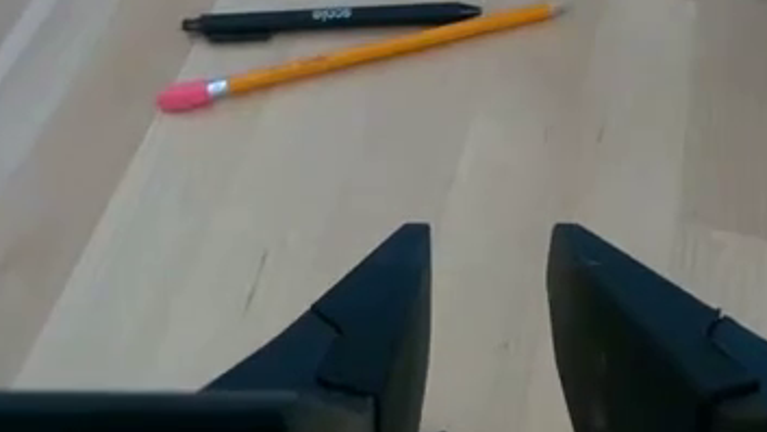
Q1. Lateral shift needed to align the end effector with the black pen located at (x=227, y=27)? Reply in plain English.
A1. Centering the tool tip on the black pen located at (x=227, y=27) calls for a sideways translation of 10.8cm to the left.

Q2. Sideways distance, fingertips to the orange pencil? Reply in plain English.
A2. The side-to-side move that centers the gripper on the orange pencil is 11.9cm to the left.

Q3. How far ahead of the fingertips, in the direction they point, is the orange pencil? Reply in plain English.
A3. Looking down the gripper's axis, the fingertips are behind the orange pencil by 21.3cm.

